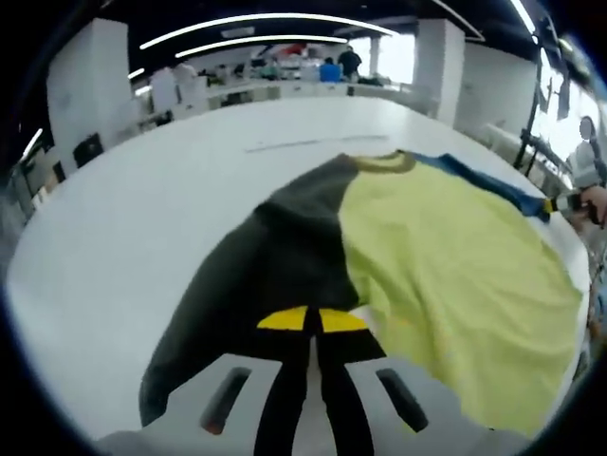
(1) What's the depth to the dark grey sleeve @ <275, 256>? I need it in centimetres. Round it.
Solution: 14 centimetres
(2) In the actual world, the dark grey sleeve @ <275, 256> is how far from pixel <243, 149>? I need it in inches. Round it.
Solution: 10 inches
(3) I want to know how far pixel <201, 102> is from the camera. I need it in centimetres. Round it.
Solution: 146 centimetres
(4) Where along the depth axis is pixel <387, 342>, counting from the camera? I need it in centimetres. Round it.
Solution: 10 centimetres
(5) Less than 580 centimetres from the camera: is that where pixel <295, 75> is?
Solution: yes
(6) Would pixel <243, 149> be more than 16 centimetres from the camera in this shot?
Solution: yes
